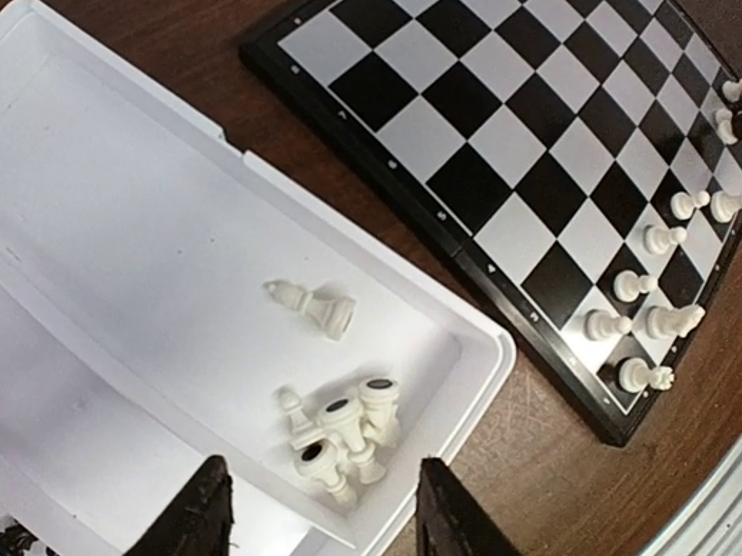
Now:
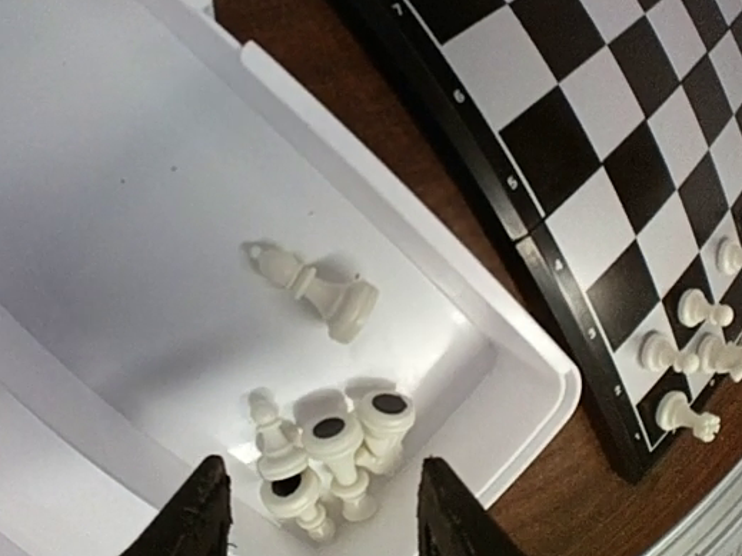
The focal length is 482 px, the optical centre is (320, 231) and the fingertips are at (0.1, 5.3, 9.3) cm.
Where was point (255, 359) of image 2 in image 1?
[280, 363]
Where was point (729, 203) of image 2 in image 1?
[647, 197]
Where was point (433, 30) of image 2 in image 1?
[369, 124]
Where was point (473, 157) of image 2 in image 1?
[410, 204]
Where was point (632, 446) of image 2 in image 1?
[605, 410]
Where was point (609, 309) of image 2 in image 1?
[546, 297]
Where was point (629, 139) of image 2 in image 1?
[535, 167]
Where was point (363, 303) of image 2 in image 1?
[344, 310]
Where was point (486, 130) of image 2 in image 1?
[416, 184]
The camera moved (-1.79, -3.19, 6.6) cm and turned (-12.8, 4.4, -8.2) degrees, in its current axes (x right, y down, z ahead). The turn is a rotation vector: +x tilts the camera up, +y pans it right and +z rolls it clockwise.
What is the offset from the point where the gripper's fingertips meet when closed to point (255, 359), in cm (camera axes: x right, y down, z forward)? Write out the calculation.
Match in image 1: (280, 363)
Lens distortion: small
Corrected for the turn = (280, 363) rotated by (12.8, -4.4, 8.2) degrees = (234, 244)
Parallax in y = 244 - 359 = -115 px
Pixels from centre = 244 - 231 = 13 px
Depth = (focal length * move down - pixels from centre * move ahead) / parallax = (482 * (-3.19) - 13 * 6.6) / (-115) = (-1537.58 - 85.8) / (-115) = -1623.38 / (-115) = 14.1 cm
Right of the camera: about -2.0 cm
Down from the camera: about 3.9 cm
Offset = (right, down, depth) - fingertips = (-2.0, 3.9, 14.1) - (0.1, 5.3, 9.3) = (-2.1, -1.4, 4.8) cm
Between the fingers? no
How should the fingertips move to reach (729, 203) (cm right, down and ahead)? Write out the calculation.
Match in image 1: (647, 197)
Lens distortion: too large to triangulate
Depth by eye: about 16.4 cm
Right of the camera: about 18.6 cm
Down from the camera: about -1.3 cm
Offset = (right, down, depth) - fingertips = (18.6, -1.3, 16.4) - (0.1, 5.3, 9.3) = (18.5, -6.6, 7.1) cm
Between the fingers? no
